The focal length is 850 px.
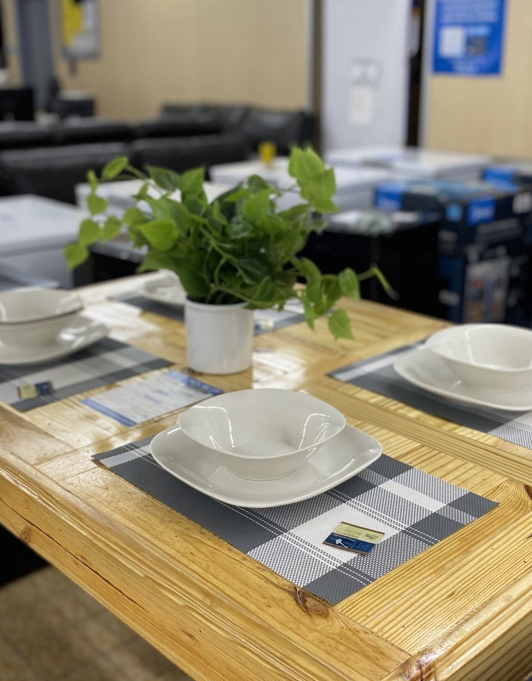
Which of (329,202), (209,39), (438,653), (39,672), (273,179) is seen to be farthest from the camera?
(209,39)

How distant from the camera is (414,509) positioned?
996mm

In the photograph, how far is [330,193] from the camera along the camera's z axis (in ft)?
4.22

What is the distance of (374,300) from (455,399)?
1.25 meters

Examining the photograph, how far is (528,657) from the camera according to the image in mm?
859

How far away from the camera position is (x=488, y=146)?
573cm

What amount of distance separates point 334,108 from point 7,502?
6108 millimetres

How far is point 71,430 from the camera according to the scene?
1.22m

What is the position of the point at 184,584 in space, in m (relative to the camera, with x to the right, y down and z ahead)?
(-0.08, 0.25, 0.87)

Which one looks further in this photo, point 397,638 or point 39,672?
point 39,672

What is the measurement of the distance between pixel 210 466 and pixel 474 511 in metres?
0.33

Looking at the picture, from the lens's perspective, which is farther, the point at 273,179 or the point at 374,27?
the point at 374,27

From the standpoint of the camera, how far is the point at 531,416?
4.05 feet

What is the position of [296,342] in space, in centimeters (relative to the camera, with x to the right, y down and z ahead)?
(6, 0, 158)

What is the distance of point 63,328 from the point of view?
1.53m

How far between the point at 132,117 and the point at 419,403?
8371mm

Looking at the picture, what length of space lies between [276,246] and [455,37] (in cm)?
503

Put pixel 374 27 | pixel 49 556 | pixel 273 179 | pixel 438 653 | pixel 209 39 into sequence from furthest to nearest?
pixel 209 39
pixel 374 27
pixel 273 179
pixel 49 556
pixel 438 653

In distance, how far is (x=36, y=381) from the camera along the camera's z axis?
140 cm

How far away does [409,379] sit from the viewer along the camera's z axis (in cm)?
133

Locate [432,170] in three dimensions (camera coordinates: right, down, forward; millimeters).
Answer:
(628, -641, 3212)

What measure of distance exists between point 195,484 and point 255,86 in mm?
6937

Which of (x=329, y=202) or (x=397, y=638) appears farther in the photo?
(x=329, y=202)
